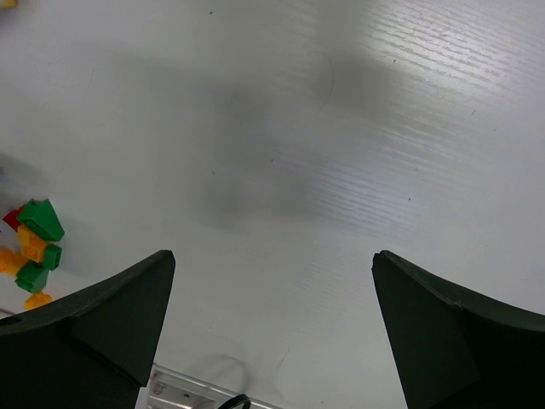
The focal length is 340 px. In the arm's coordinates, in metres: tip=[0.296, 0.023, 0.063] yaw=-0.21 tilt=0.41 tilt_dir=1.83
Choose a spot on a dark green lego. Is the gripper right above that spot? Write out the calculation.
Dark green lego: at (52, 259)
Going straight down, the gripper lands at: (297, 183)
Error right in the picture ≈ -0.206 m
Error up in the picture ≈ -0.083 m
Picture right, in the arm's axes = (cos(yaw), sin(yaw)) = (cos(-0.21), sin(-0.21)) = (0.978, -0.208)
Picture up, in the arm's axes = (-sin(yaw), cos(yaw)) = (0.208, 0.978)
Move = error right × picture right + error up × picture up = -0.206 × (0.978, -0.208) + (-0.083) × (0.208, 0.978) = (-0.219, -0.038) m
Target = tip + move = (0.296, 0.023) + (-0.219, -0.038) = (0.077, -0.015) m
Length of the move = √((-0.219)² + (-0.038)²) = 0.222 m
Lined up (within 0.02 m)? 0.222 ≥ 0.02, so no
